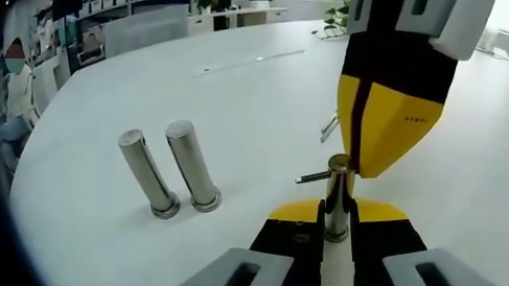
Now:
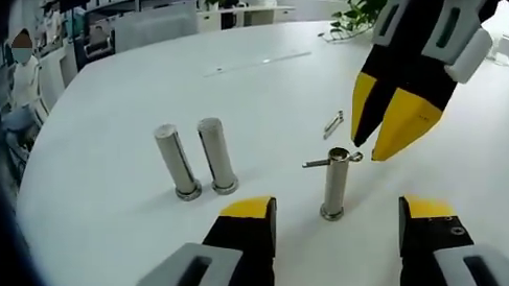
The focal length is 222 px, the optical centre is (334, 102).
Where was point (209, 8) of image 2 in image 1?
[201, 12]
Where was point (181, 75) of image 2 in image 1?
[167, 78]
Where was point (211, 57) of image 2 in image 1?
[200, 59]
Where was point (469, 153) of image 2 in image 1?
[483, 151]
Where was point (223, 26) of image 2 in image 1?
[215, 29]
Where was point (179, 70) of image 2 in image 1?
[166, 72]
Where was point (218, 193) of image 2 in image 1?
[199, 210]
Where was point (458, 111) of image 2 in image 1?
[465, 106]
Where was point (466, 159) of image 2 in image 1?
[481, 157]
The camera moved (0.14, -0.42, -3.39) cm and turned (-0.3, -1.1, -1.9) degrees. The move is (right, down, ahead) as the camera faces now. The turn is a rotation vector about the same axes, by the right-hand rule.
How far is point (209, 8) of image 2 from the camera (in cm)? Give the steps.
In image 1: (201, 12)
Lens distortion: too large to triangulate
Estimated depth ≈ 274.2 cm
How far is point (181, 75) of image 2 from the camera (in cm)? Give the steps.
In image 1: (167, 78)
Lens distortion: too large to triangulate
Estimated depth ≈ 39.0 cm
